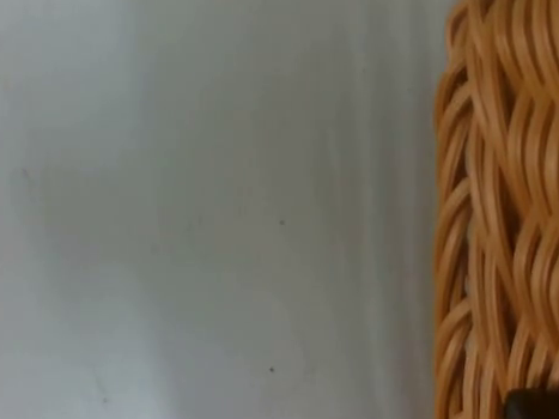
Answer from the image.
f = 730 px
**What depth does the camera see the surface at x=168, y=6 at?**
I'd estimate 6.2 inches.

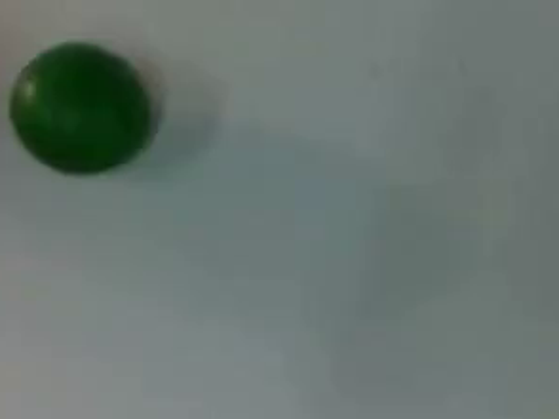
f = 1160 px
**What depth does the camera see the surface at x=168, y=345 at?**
I'd estimate 15.4 inches.

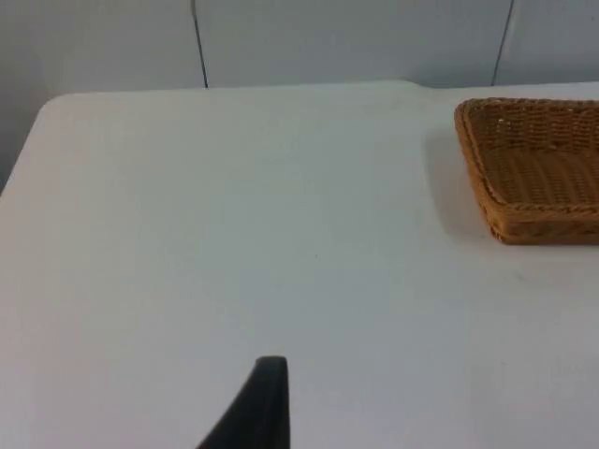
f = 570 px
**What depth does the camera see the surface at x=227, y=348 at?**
I'd estimate 19.6 inches.

